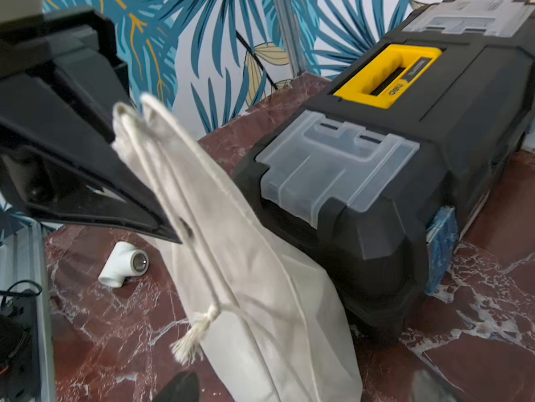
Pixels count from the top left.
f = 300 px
**Any idea how wide the white pipe tee is? Give it in mm. No need to be exact. Tell me briefly.**
57 mm, roughly.

**Tell me how far it is between the white pipe tee at (123, 267) and the black toolbox at (414, 137). Give it in mm. No need to be exact. Tell me briefly.**
Looks like 450 mm.

**If you measured from the camera, would the soil bag or the white pipe tee be closer? Tell me briefly.**
The closer one is the soil bag.

**Work out how far the black toolbox is from the camera's viewpoint. Give it in mm. No need to be exact. Tell me briefly.**
About 258 mm from the camera.

